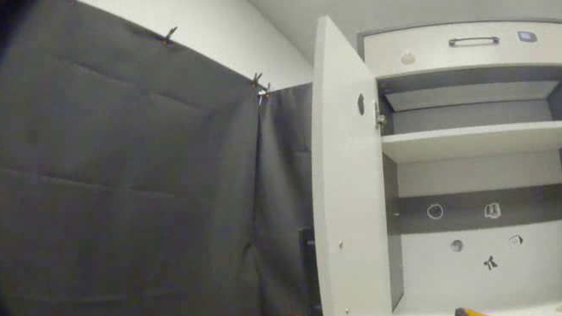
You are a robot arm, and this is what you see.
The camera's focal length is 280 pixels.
how much behind the surface at (301, 310) is the surface at (201, 90)
Answer in mm.
Answer: 155
how much behind the surface at (542, 249) is the surface at (229, 88)
Answer in mm.
Answer: 813
how much behind the surface at (418, 253) is the surface at (272, 219)
Answer in mm.
Answer: 468
Measure the surface at (418, 253) to the surface at (229, 88), straight line. Answer in mm.
Answer: 1109
From where this photo was taken, how far away is the surface at (487, 38)? Answer in mm.
Answer: 427
If you stretched a string from the surface at (272, 219) straight to the surface at (301, 310), how long would it be? Answer in mm.
Answer: 446
Could you tell me how far apart the surface at (542, 249) and the surface at (487, 38) really are? Answer in mm.
Answer: 676
